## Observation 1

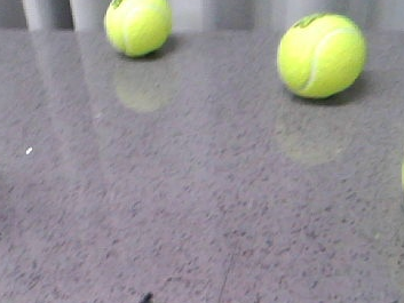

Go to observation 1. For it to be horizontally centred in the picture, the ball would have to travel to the left.
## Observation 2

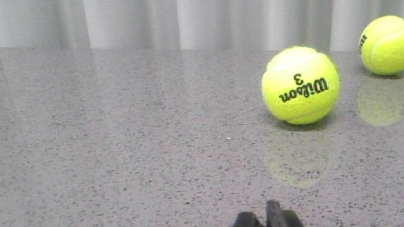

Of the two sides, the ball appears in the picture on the right.
